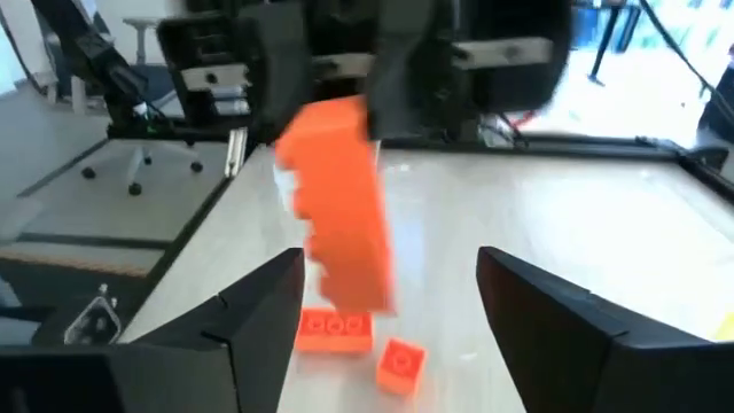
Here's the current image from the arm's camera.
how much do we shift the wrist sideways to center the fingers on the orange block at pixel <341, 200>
Left by 0.7 inches
